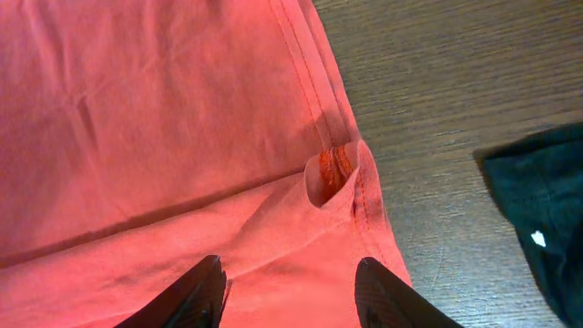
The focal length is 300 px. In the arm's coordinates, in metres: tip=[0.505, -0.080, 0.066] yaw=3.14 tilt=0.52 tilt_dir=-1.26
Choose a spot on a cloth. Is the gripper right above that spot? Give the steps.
Cloth: pixel (187, 155)
Spot straight below the gripper: (310, 234)
Offset right in the picture ≈ -0.076 m
Offset up in the picture ≈ 0.045 m
Picture right, in the arm's axes = (cos(yaw), sin(yaw)) = (cos(3.14), sin(3.14)) = (-1.000, 0.002)
Picture up, in the arm's axes = (-sin(yaw), cos(yaw)) = (-0.002, -1.000)
Move = offset right · picture right + offset up · picture up = -0.076 · (-1.000, 0.002) + 0.045 · (-0.002, -1.000) = (0.076, -0.045) m
Goal = tip + move = (0.505, -0.080) + (0.076, -0.045) = (0.581, -0.125) m
Length of the move = √(0.076² + (-0.045)²) = 0.088 m
Lined up (within 0.02 m)? 0.088 ≥ 0.02, so no
